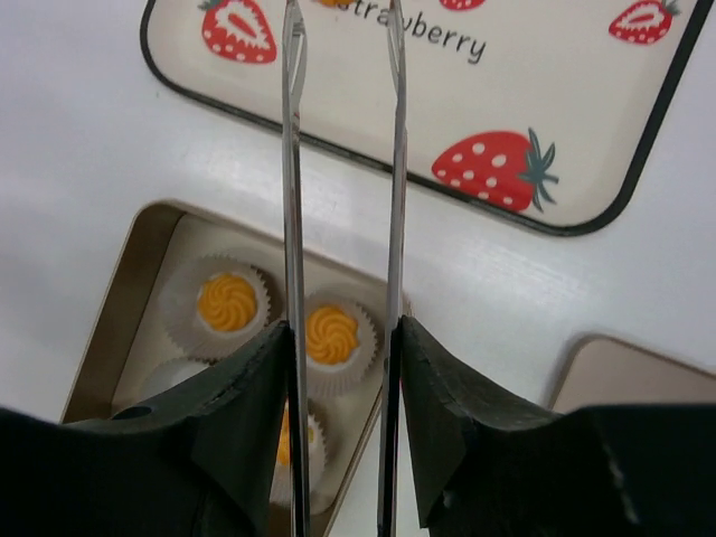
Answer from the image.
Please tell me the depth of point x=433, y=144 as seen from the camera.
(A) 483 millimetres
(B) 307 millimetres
(B)

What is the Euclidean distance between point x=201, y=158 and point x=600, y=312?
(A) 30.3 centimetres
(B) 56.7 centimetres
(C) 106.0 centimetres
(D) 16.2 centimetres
(A)

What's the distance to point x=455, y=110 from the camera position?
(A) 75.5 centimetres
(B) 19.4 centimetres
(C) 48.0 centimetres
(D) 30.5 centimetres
(D)

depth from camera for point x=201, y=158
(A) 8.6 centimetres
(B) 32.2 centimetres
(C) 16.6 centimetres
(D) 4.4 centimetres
(B)

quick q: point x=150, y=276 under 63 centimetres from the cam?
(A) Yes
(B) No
(A)

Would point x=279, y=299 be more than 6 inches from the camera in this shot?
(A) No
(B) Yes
(B)

